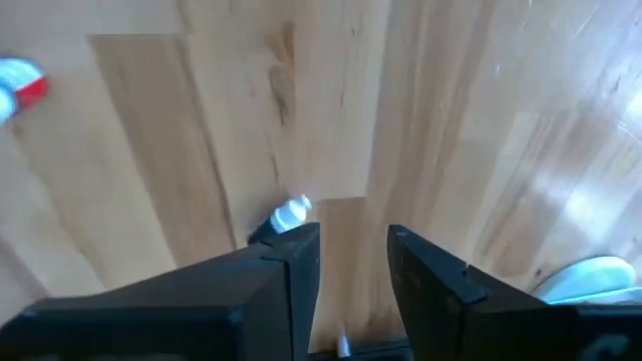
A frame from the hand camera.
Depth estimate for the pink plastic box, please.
This image doesn't seem to have a pink plastic box in it.

Checking: how far is point [541, 203] from my camera right now?
25.2 centimetres or so.

What distance separates the dark bottle from the camera?
Roughly 20.5 centimetres.

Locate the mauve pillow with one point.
I can't answer that: there isn't a mauve pillow in the photo.

